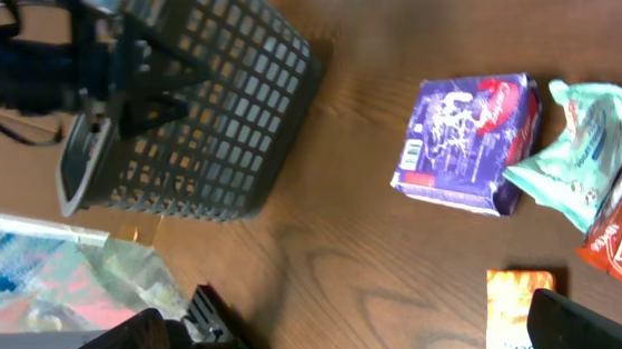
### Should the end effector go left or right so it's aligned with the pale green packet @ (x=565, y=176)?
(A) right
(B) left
A

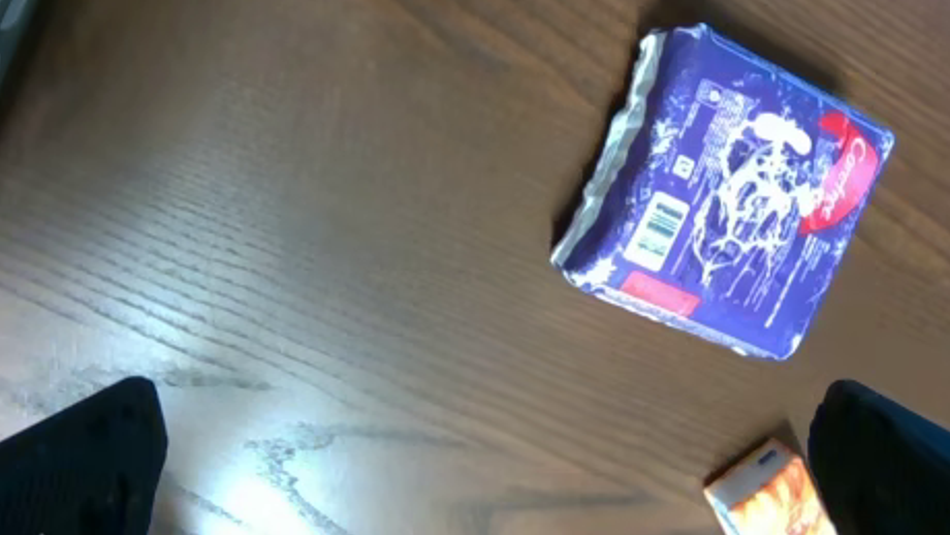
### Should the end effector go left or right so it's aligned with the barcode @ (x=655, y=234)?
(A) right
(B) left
A

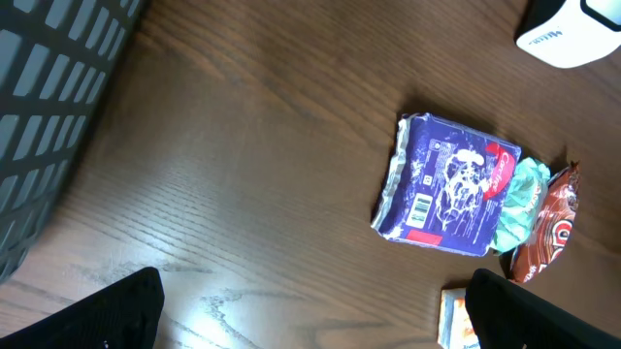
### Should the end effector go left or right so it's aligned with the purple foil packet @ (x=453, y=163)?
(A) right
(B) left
A

